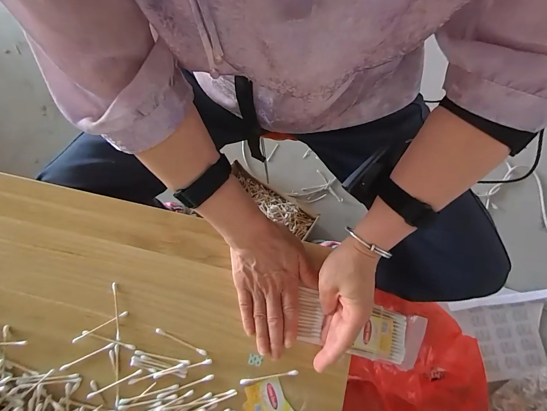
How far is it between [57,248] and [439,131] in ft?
1.616

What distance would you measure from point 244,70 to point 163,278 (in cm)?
28.9

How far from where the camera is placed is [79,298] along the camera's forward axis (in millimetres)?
379

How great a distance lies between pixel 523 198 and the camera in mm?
918

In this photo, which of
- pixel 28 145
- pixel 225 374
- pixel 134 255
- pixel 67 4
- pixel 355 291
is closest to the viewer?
pixel 67 4

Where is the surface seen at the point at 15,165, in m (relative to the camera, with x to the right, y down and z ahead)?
(-0.834, -0.130, 0.920)

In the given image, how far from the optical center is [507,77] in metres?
0.216

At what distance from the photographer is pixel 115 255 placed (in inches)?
15.65

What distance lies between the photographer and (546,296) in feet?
2.639

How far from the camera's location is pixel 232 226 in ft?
1.080

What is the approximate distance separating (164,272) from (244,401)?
19.1 cm

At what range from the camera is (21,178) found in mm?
421

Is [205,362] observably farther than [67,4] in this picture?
Yes

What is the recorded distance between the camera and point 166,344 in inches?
14.31

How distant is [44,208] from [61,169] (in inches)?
2.40

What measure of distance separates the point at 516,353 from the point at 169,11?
111.1 cm

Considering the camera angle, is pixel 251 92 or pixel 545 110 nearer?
pixel 545 110

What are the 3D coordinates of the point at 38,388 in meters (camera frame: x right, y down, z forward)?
(-0.285, 0.222, 0.347)

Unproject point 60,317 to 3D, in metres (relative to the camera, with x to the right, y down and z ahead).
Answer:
(-0.278, 0.146, 0.372)

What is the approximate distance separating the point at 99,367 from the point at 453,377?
0.721 m

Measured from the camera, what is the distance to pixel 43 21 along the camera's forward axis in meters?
0.198

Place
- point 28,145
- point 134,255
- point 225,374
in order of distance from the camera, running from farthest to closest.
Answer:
point 28,145 > point 134,255 > point 225,374
